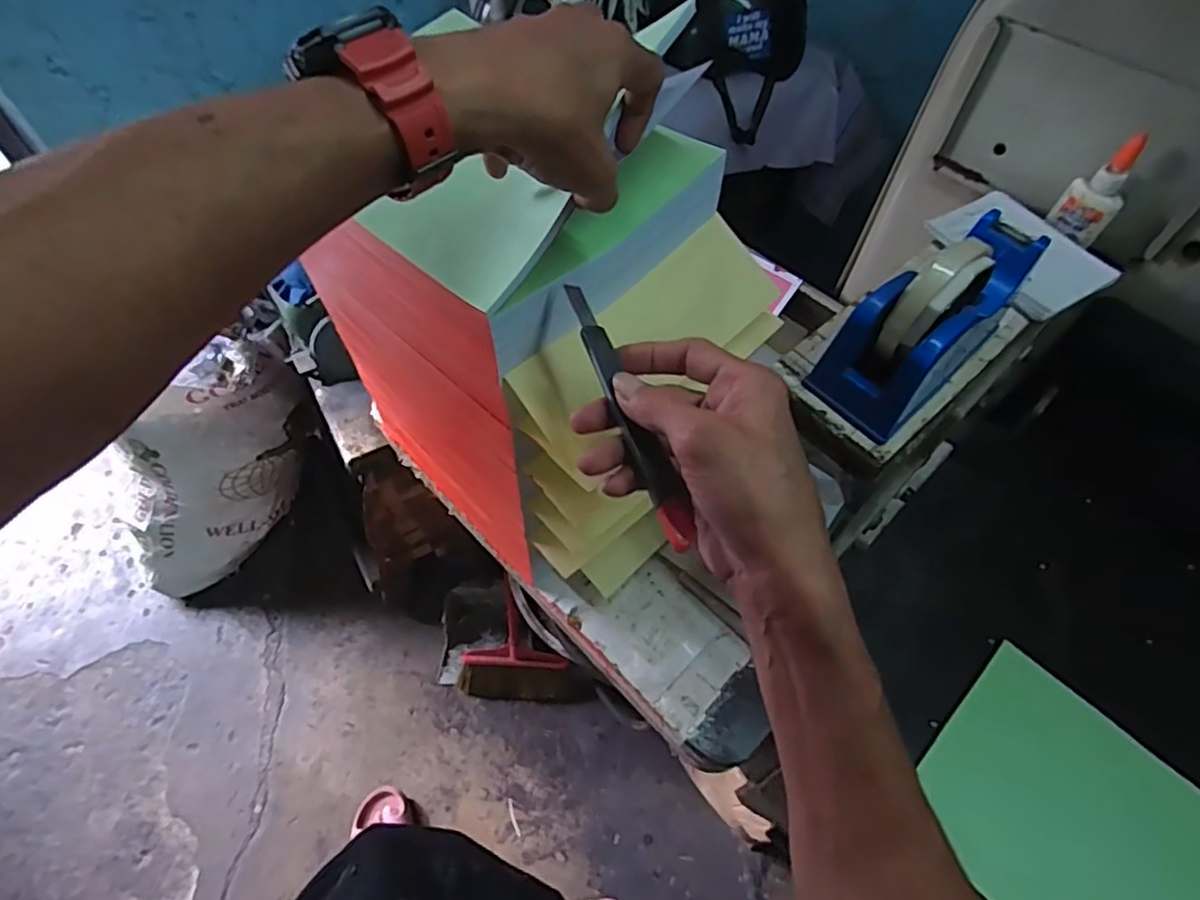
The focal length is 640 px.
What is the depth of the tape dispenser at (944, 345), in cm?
43.1
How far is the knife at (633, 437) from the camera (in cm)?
32.4
